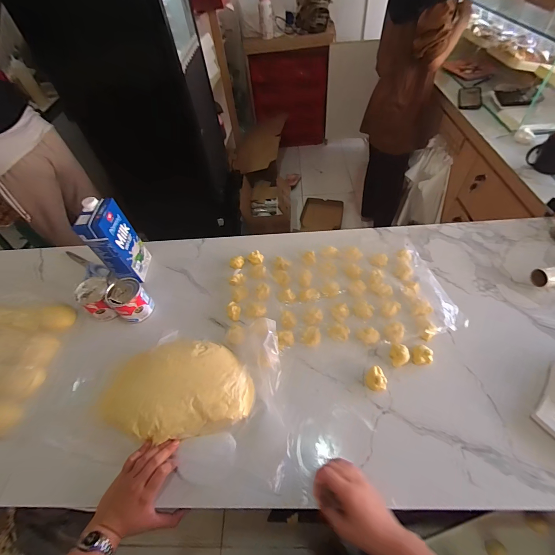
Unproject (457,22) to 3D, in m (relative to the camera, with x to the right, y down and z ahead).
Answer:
(0.635, -0.901, 0.995)

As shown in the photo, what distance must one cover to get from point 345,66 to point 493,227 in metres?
1.93

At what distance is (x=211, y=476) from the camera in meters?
0.46

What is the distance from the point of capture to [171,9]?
1.16 meters

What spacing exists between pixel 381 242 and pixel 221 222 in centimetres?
109.2

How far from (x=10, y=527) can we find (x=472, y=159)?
84.73 inches

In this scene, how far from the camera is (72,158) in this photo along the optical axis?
1.25 metres

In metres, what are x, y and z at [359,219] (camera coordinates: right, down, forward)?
(0.564, -0.401, 1.946)

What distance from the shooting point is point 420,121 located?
1317 mm

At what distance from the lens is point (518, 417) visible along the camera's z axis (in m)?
0.46

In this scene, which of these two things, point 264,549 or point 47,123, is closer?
point 264,549

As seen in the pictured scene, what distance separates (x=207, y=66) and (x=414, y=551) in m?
1.87

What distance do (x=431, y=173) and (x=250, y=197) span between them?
109.3 centimetres

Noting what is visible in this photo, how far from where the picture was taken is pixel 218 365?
0.52 metres

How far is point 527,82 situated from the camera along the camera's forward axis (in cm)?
114.2

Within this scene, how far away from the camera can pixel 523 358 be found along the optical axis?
20.59 inches

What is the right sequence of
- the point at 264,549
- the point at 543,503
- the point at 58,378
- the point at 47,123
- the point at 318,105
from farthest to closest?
the point at 318,105
the point at 47,123
the point at 264,549
the point at 58,378
the point at 543,503

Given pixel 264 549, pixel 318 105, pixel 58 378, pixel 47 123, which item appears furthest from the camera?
pixel 318 105

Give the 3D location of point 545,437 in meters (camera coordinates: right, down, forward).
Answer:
(0.417, 0.249, 0.439)

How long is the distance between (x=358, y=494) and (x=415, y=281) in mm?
427

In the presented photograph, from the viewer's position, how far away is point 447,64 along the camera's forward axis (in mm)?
1313

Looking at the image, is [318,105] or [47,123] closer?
[47,123]

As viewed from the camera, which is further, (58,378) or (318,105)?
(318,105)
